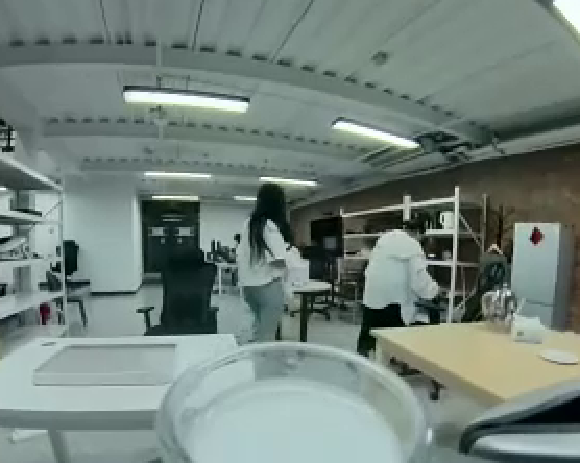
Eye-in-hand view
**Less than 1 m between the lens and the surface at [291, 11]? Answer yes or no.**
no

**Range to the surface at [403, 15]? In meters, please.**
approximately 2.02 m

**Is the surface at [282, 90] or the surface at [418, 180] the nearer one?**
the surface at [282, 90]

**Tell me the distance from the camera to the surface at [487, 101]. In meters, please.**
approximately 3.00 m

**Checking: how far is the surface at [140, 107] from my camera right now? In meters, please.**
approximately 3.55 m

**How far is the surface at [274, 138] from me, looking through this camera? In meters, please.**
approximately 4.60 m

